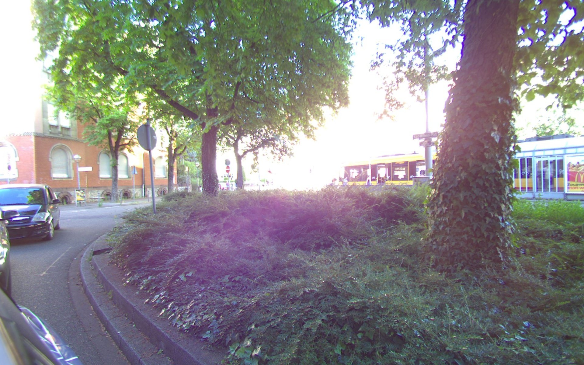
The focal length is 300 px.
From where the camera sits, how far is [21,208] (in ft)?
26.2

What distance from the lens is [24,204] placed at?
8.44 metres

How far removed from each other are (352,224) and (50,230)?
28.3ft

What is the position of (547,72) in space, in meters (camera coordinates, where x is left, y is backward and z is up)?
(-2.74, -3.19, 1.12)

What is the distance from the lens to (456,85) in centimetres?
330

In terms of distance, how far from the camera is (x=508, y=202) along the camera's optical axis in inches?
118

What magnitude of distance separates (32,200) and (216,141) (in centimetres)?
695

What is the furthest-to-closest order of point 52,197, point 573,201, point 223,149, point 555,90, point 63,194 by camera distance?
1. point 63,194
2. point 223,149
3. point 52,197
4. point 573,201
5. point 555,90

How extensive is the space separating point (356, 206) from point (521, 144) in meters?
2.41

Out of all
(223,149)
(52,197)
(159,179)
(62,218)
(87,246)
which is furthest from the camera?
(159,179)

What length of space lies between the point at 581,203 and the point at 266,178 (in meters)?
69.1

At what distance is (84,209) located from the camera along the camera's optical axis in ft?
69.8

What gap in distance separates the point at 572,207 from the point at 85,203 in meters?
26.6

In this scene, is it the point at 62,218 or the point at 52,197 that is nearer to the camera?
the point at 52,197

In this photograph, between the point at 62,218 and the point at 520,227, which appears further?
the point at 62,218

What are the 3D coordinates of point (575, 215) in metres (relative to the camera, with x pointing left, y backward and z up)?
(-4.65, -4.90, -0.53)

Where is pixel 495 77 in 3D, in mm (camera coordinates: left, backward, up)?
(-2113, -3074, 1025)

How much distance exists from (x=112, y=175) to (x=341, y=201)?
81.8 feet

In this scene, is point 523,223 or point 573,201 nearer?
point 523,223

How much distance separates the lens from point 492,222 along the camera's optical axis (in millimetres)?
3030

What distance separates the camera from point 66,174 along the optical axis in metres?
24.8

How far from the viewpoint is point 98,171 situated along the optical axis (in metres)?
27.7

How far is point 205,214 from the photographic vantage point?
5.32 metres
